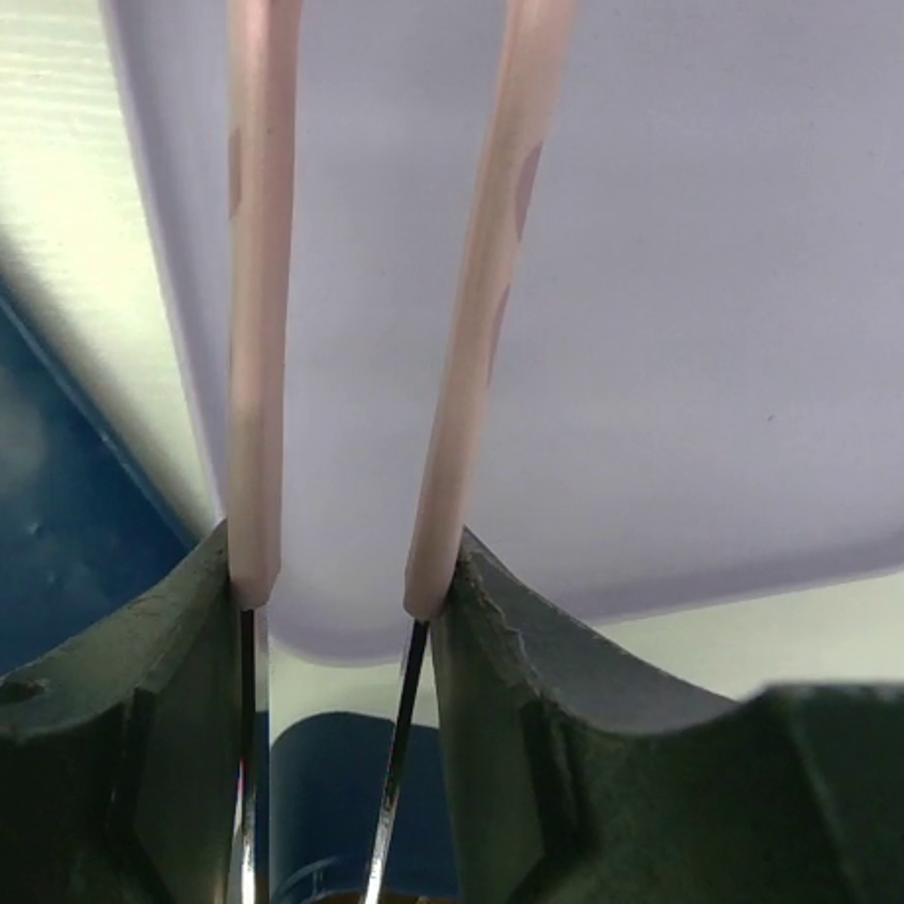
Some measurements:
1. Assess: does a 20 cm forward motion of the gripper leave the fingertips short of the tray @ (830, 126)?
No
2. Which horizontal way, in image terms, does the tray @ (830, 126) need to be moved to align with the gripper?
Left
